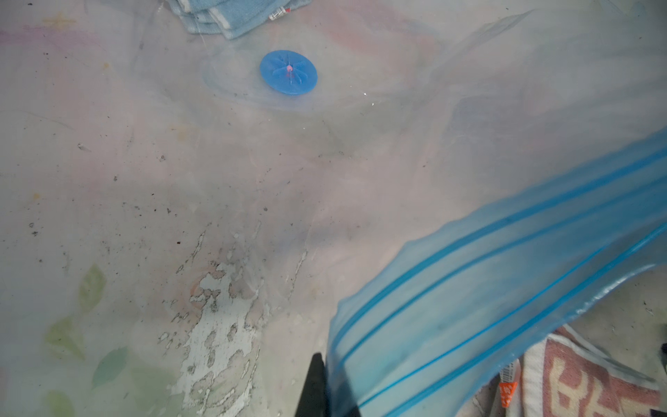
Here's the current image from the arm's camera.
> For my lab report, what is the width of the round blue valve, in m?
0.054
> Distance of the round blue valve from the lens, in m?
0.226
